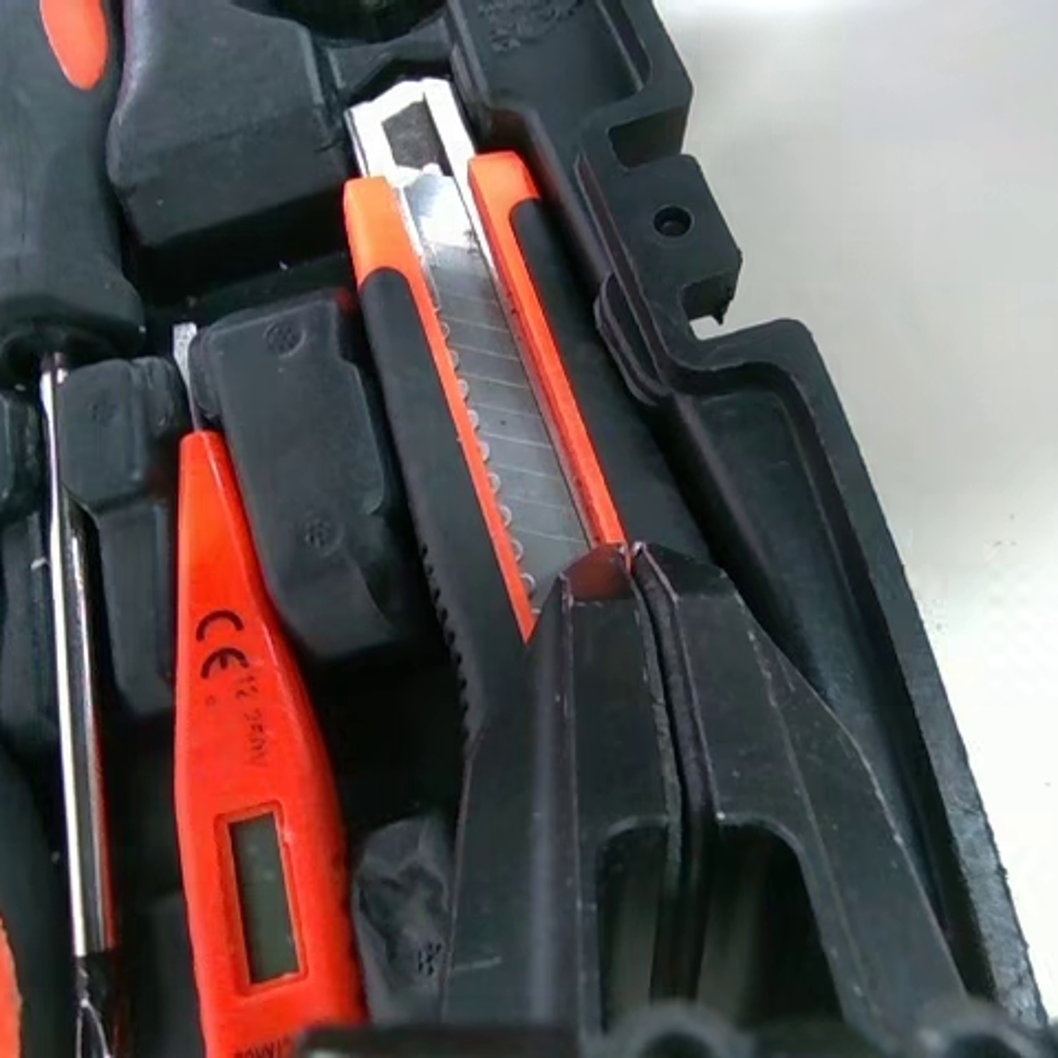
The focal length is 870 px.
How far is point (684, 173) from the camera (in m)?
0.11
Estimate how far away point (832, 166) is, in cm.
13.8
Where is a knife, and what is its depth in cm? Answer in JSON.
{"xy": [483, 373], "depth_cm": 11.6}
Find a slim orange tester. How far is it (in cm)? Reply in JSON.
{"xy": [241, 774], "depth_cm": 10.0}
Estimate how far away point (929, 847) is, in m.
0.09
